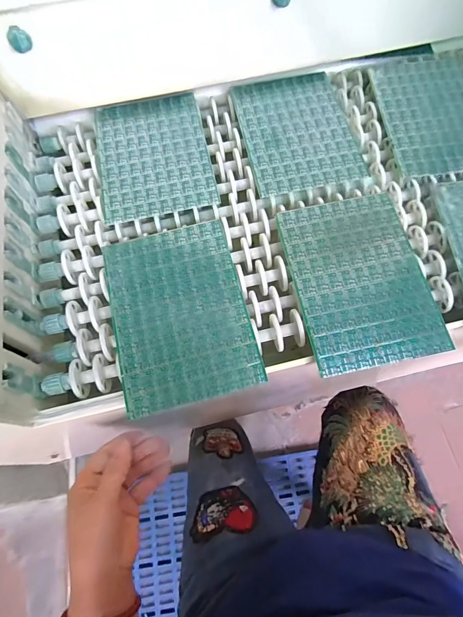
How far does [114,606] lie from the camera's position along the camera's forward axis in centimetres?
30.6

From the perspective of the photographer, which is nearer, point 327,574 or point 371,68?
point 327,574

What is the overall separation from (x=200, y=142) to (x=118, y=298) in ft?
0.783

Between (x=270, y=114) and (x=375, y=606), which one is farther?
(x=270, y=114)

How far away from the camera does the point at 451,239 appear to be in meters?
0.408

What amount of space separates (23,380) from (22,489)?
733mm

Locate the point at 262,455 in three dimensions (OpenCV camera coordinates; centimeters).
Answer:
(10.1, 47.9, 117.8)

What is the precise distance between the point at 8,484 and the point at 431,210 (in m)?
1.036

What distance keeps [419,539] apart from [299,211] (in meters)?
0.435

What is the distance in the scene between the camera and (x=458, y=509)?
1143mm

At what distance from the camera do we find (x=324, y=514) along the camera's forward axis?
0.541m

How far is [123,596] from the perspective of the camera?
31.6cm

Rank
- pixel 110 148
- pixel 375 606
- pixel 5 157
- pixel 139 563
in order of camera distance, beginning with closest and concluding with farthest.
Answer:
pixel 375 606
pixel 5 157
pixel 110 148
pixel 139 563

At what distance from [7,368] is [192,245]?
0.723 feet

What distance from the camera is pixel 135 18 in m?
0.466

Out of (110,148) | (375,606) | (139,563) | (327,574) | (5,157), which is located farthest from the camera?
(139,563)

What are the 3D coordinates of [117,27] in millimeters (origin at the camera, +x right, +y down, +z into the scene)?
(-140, -347, 467)

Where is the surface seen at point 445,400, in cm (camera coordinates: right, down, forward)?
(76.7, 32.9, 127.3)

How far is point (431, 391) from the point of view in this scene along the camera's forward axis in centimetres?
128.5

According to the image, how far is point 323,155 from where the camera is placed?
46.8 cm

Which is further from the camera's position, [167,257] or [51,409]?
[167,257]

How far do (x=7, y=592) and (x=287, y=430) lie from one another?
102.3 centimetres

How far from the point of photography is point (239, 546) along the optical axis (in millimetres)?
491
